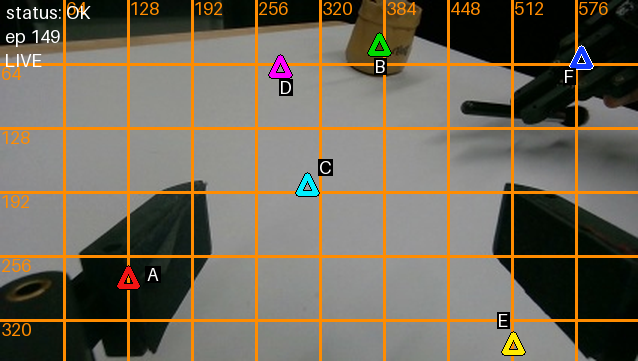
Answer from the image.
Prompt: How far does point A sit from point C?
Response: 167 millimetres

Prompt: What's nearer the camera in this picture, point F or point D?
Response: Point F

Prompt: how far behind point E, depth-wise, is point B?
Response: 234 millimetres

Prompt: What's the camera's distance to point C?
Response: 224 millimetres

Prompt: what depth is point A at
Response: 60 millimetres

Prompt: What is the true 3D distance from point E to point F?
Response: 262 millimetres

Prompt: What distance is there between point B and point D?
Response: 121 millimetres

